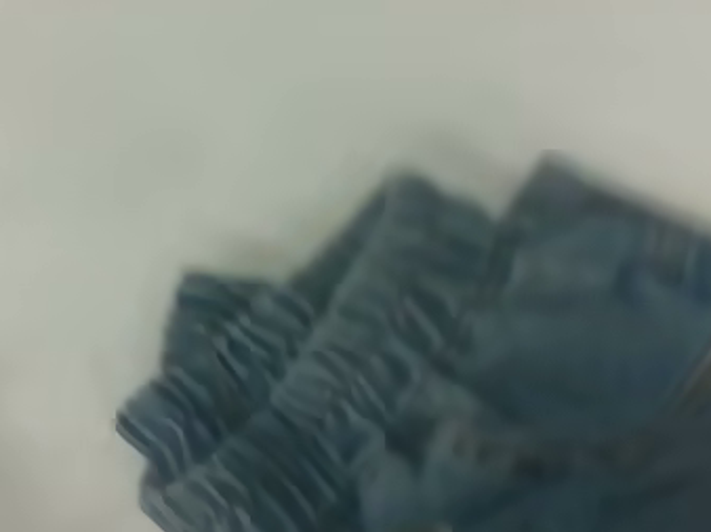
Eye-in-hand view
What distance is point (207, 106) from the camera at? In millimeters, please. 460 millimeters
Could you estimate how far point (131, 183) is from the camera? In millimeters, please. 461 millimeters
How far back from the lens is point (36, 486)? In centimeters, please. 46 centimeters
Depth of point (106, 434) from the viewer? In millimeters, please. 456 millimeters
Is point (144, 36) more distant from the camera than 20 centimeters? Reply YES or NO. YES
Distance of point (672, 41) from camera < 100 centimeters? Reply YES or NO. YES
